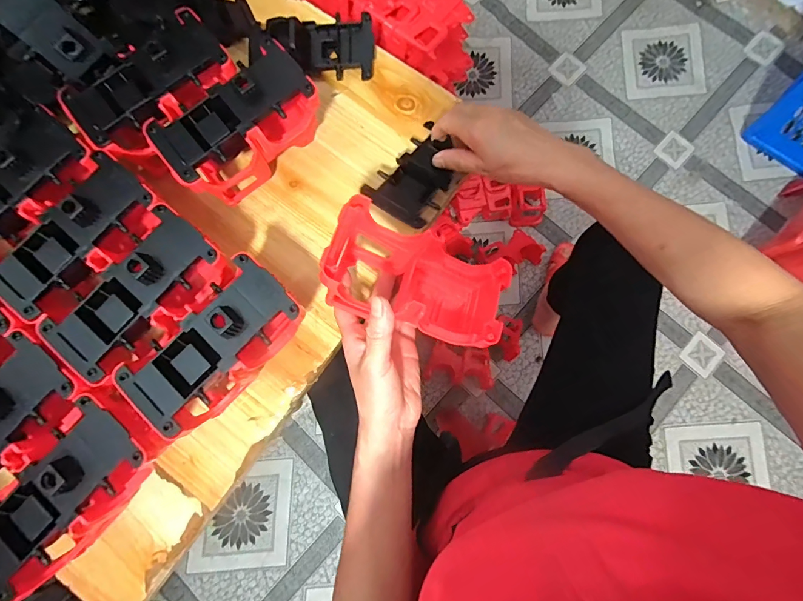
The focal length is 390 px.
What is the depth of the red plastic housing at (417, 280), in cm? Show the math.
Opposite edges: (323, 252), (503, 327)
Actual size ≈ 17.1 cm
Size in pixels = √((503 - 323)² + (327 - 252)²) = 195 px
Distance from the camera = focal length · actual size / size in pixels = 390 · 17.1 / 195 = 34.2 cm
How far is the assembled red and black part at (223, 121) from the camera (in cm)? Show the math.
Opposite edges: (174, 180), (303, 71)
Actual size ≈ 17.4 cm
Size in pixels = √((303 - 174)² + (180 - 71)²) = 169 px
Distance from the camera = focal length · actual size / size in pixels = 390 · 17.4 / 169 = 40.2 cm
